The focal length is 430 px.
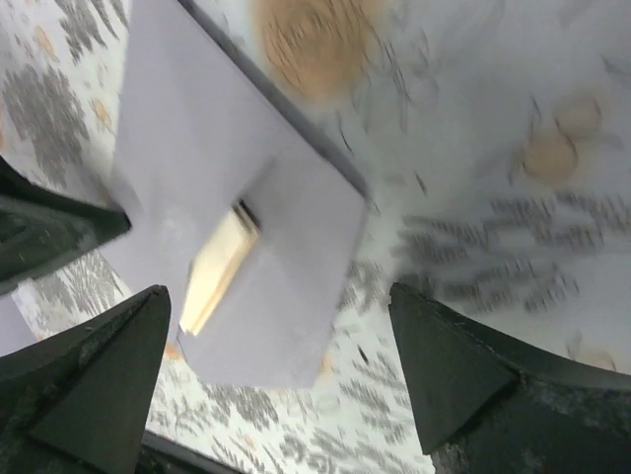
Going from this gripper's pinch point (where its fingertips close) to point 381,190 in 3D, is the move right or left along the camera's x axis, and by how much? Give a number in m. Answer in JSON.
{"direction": "right", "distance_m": 0.034}

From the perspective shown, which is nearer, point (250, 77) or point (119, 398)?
point (119, 398)

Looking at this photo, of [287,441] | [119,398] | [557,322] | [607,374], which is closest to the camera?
[607,374]

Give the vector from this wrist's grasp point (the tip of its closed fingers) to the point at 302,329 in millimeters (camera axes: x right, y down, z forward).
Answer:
(6, 23, 50)

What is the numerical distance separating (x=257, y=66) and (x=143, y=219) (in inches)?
5.46

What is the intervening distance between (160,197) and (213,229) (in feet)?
0.144

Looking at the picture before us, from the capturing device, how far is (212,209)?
20.1cm

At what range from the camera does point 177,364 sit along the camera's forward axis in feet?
1.026

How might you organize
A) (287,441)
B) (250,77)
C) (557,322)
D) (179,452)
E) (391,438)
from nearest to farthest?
(557,322) < (250,77) < (391,438) < (287,441) < (179,452)

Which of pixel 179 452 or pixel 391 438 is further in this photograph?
pixel 179 452

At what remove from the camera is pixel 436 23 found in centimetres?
11.1

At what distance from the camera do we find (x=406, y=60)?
0.119 meters

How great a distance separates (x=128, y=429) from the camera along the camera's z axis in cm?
10.7

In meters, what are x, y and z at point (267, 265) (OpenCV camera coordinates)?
(-0.022, 0.013, 0.194)

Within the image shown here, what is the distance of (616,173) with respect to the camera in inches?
4.01

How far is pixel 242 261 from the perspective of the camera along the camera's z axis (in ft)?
0.651

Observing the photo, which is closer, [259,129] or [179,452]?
[259,129]

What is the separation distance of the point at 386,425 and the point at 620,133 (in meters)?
0.144

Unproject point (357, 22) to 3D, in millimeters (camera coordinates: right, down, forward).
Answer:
(12, -61, 122)

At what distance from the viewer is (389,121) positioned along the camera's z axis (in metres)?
0.130

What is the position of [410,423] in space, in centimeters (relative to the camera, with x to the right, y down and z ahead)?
(3.9, 7.8, 18.0)

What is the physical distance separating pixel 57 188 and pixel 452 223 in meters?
0.309

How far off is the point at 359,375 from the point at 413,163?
0.331 feet

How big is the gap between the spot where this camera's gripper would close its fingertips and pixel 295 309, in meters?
0.049

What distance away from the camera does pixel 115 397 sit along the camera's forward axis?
3.90 inches

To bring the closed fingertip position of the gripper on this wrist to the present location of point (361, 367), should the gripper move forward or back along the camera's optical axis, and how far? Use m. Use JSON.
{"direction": "forward", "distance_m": 0.035}

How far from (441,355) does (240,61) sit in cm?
12.0
